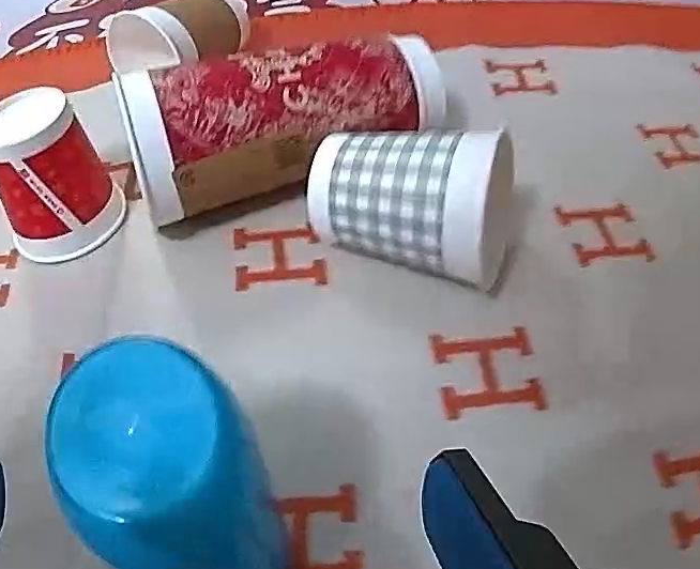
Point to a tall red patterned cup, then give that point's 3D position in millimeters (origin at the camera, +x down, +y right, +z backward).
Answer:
(275, 125), at (-80, -36, -322)

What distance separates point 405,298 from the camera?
12.64 inches

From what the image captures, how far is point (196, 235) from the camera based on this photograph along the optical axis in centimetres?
35.6

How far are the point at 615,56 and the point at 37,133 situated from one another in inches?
16.38

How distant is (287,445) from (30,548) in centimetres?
12.0

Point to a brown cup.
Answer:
(179,29)

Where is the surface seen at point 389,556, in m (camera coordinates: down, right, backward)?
(0.104, 0.018, -0.239)

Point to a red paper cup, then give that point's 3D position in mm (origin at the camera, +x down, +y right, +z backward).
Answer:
(50, 179), at (-56, -154, -314)

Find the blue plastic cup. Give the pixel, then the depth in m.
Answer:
(168, 483), 0.153 m

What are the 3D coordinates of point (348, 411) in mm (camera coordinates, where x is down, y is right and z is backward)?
(55, 0, -282)

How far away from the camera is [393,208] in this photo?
29.2 cm

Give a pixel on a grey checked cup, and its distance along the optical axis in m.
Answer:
[409, 200], 0.288 m

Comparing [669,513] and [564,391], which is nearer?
[669,513]

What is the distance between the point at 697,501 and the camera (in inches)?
9.61

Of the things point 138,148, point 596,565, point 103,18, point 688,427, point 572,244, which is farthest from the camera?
point 103,18

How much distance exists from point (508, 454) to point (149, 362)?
16.1 cm

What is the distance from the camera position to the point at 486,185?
0.272 meters

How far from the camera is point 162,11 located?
0.405 m

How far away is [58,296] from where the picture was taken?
330mm

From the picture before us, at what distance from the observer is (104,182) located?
0.348m
